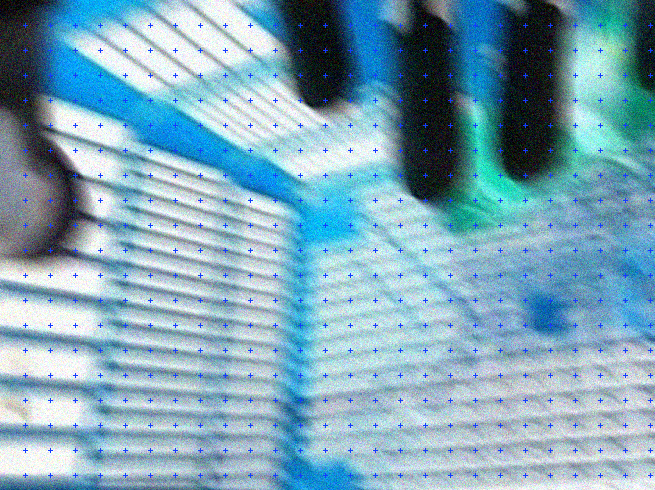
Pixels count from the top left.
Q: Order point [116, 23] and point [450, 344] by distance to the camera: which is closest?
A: point [116, 23]
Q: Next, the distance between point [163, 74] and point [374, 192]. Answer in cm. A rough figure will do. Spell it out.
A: sixteen centimetres
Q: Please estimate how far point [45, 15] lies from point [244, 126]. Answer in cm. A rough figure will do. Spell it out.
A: thirty-six centimetres
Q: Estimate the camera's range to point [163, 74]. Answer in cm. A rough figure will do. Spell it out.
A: thirty-nine centimetres
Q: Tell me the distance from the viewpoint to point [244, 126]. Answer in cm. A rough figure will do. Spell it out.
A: forty-four centimetres
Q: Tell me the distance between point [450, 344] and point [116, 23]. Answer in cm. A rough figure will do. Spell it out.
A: twenty-four centimetres
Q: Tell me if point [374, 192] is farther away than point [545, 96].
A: yes
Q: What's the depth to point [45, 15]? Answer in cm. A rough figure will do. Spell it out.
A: eight centimetres
